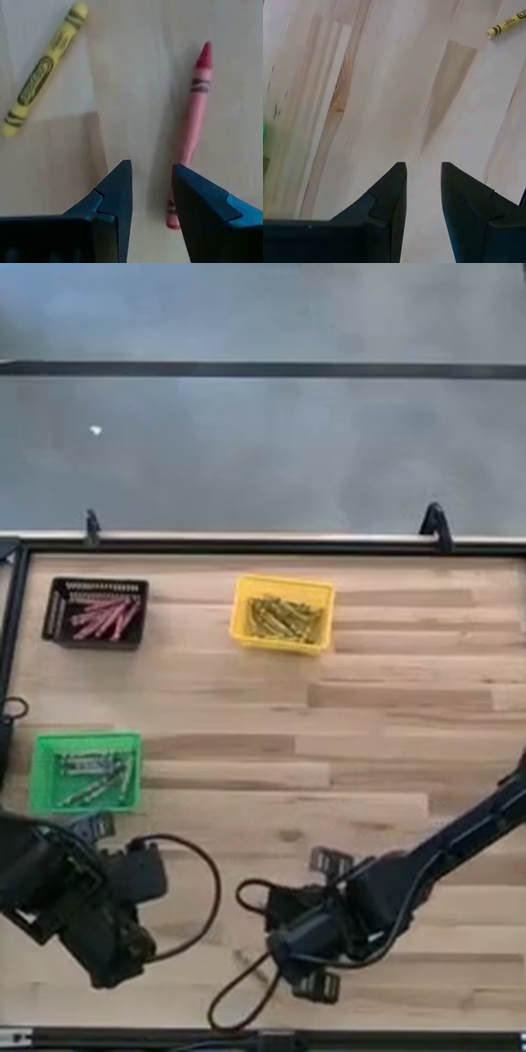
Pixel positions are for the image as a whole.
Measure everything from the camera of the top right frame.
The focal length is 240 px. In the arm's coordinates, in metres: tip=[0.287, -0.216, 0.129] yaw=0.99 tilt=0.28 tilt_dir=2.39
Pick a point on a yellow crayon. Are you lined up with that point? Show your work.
Yellow crayon: at (521, 17)
Spot straight below the gripper: (407, 141)
Gap right in the picture ~ 0.112 m
Gap up in the picture ~ 0.123 m
Picture right, in the arm's axes = (cos(yaw), sin(yaw)) = (cos(0.99), sin(0.99)) = (0.549, 0.836)
Picture up, in the arm's axes = (-sin(yaw), cos(yaw)) = (-0.836, 0.549)
Move = gap right * picture right + gap up * picture up = 0.112 * (0.549, 0.836) + 0.123 * (-0.836, 0.549) = (-0.041, 0.161) m
Target = tip + move = (0.287, -0.216) + (-0.041, 0.161) = (0.246, -0.055) m
Distance to move = sqrt((-0.041)**2 + 0.161**2) = 0.166 m
Lined up (within 0.02 m)? 0.166 >= 0.02, so no
